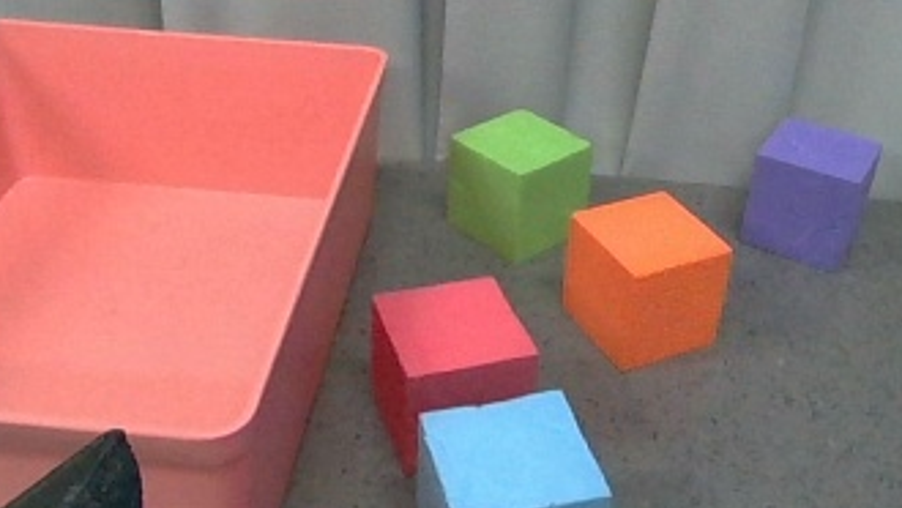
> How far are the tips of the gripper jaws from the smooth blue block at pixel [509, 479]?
About 0.312 m.
